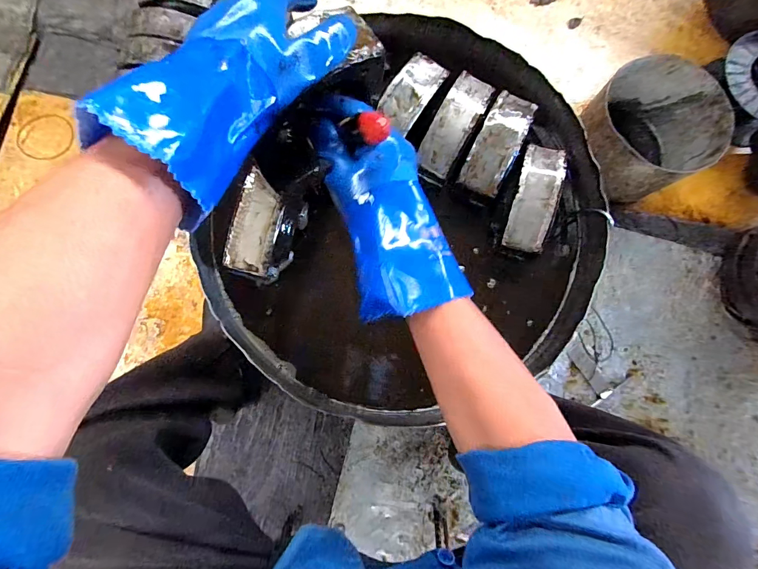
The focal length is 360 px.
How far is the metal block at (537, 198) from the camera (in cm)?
51.6
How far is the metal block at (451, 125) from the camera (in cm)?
53.8
